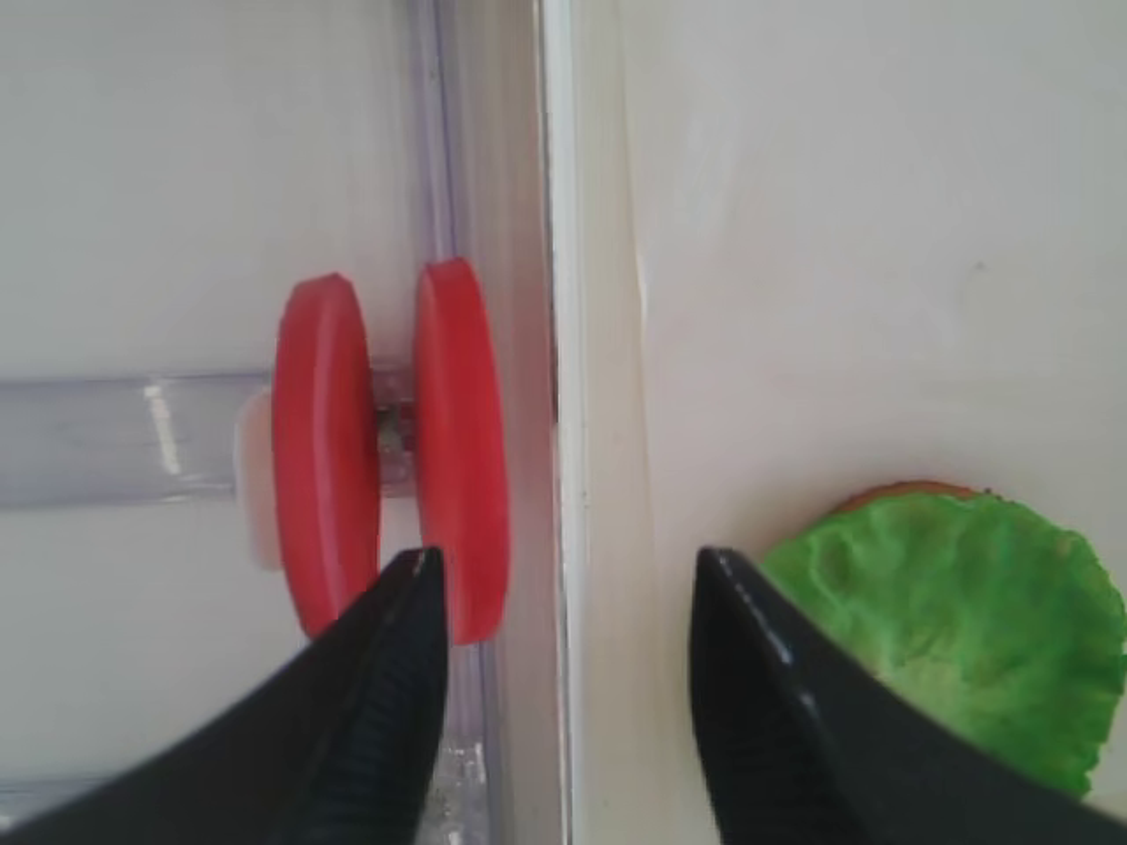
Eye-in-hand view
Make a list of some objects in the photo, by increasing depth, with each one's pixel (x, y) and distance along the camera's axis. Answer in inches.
1. red tomato slice: [324, 426], 6.0 in
2. red tomato slice: [462, 476], 6.1 in
3. clear plastic container: [169, 173], 8.5 in
4. green lettuce leaf: [999, 622], 9.4 in

